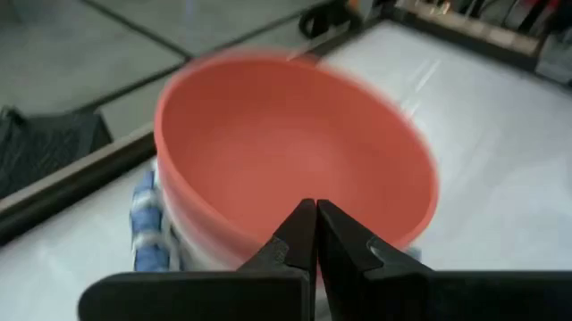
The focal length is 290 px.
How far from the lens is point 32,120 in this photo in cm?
65.2

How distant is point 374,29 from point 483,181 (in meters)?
0.398

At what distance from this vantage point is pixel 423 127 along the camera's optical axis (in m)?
0.381

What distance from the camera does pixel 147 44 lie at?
6.171 ft

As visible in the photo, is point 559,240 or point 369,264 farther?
point 559,240

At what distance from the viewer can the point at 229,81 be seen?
178mm

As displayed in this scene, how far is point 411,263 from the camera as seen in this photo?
6.2 centimetres

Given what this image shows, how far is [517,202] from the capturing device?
30.7 cm

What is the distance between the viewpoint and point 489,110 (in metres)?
0.432

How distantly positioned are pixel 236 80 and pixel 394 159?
0.362 feet

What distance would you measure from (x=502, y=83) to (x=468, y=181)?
298mm

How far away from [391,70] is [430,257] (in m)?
0.331

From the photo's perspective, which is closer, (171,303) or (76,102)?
(171,303)

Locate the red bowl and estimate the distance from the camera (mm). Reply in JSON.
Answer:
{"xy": [295, 160], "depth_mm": 200}

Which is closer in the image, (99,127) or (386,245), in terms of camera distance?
(386,245)

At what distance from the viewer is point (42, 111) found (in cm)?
137.4

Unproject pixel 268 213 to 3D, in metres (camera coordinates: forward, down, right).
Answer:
(0.178, 0.031, -0.012)

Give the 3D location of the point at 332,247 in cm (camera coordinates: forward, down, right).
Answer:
(8.0, 2.3, 1.2)
